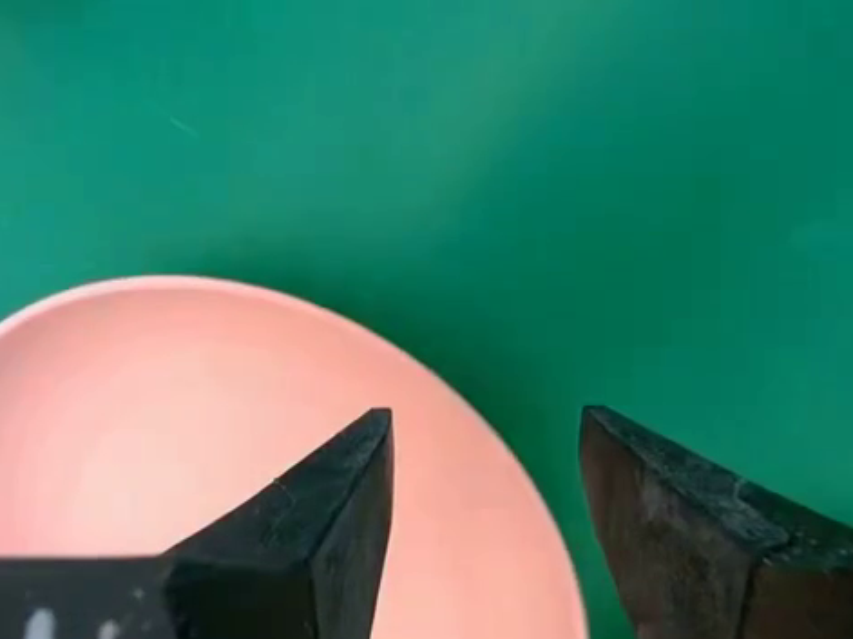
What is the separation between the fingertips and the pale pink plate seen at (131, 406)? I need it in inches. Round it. Around 5 in.
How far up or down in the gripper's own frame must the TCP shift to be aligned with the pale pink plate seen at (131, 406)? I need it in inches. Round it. 1 in down.
